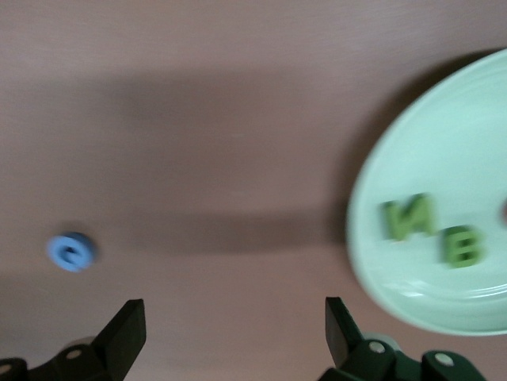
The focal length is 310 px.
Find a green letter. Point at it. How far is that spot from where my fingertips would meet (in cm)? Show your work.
Where the fingertips would meet: at (235, 303), depth ≈ 16.4 cm
Green letter: at (416, 217), depth ≈ 21.0 cm
Ahead = object depth - fingertip depth = 21.0 - 16.4 = 4.6 cm
Right of the fingertips ≈ 12.2 cm
Down from the fingertips ≈ -4.2 cm
Total distance = sqrt(ahead^2 + right^2 + down^2) = sqrt(4.6^2 + 12.2^2 + (-4.2)^2) = 13.7 cm
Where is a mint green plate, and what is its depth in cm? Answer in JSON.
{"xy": [437, 278], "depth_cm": 23.2}
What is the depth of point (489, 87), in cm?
17.9
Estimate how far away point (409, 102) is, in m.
0.19
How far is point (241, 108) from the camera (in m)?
0.20
